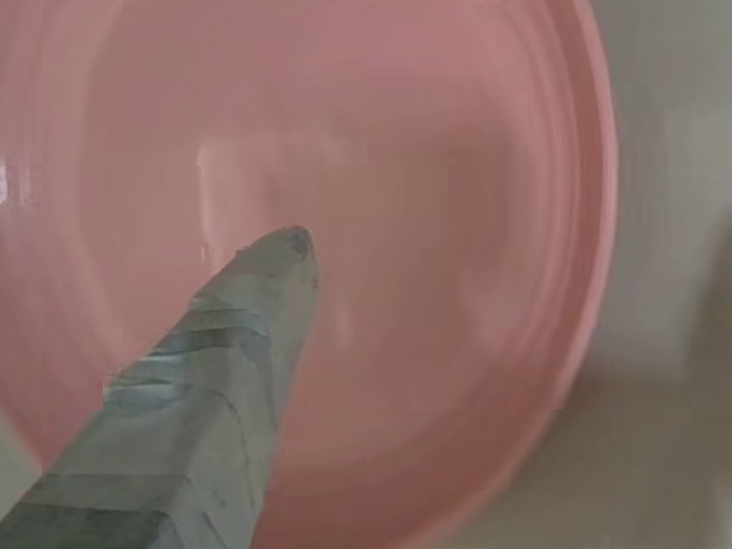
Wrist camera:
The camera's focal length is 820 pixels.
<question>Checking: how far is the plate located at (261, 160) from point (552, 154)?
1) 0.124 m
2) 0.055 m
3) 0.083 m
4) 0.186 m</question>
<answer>3)</answer>
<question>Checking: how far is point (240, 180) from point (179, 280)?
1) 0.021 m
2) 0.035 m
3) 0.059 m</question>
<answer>2)</answer>
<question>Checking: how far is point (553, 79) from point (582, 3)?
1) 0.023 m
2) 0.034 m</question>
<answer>1)</answer>
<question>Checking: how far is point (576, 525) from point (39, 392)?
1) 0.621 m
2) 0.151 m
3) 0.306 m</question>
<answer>2)</answer>
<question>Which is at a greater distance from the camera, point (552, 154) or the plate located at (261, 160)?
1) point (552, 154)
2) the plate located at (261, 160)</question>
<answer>2)</answer>
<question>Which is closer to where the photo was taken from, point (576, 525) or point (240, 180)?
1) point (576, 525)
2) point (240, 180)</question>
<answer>1)</answer>
